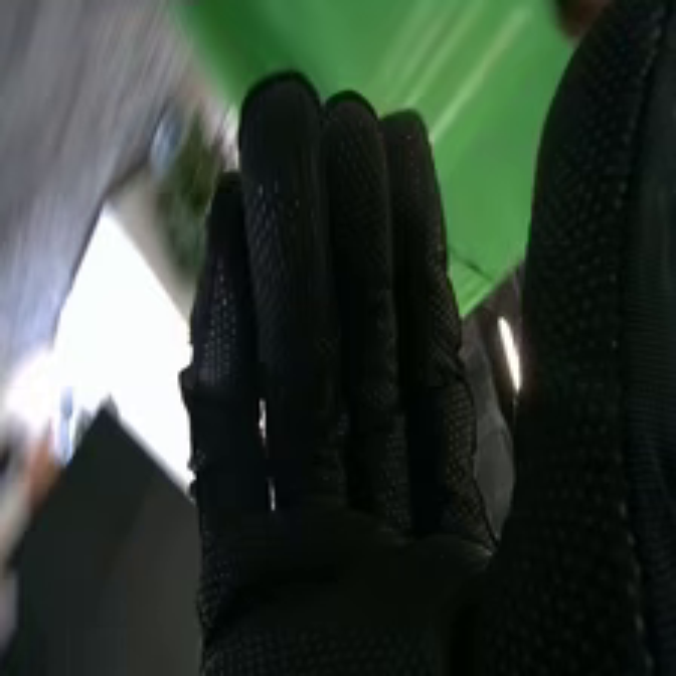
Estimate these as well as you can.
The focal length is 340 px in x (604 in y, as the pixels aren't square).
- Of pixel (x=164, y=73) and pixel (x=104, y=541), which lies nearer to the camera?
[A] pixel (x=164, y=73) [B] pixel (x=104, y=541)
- [B] pixel (x=104, y=541)
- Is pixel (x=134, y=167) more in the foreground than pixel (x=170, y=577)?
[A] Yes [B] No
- [B] No
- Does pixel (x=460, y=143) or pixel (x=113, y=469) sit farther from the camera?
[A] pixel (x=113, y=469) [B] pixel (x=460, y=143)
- [B] pixel (x=460, y=143)
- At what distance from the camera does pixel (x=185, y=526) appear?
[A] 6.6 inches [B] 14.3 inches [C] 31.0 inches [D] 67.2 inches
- [C] 31.0 inches
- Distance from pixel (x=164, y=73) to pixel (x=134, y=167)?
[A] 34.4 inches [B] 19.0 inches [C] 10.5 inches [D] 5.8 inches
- [B] 19.0 inches
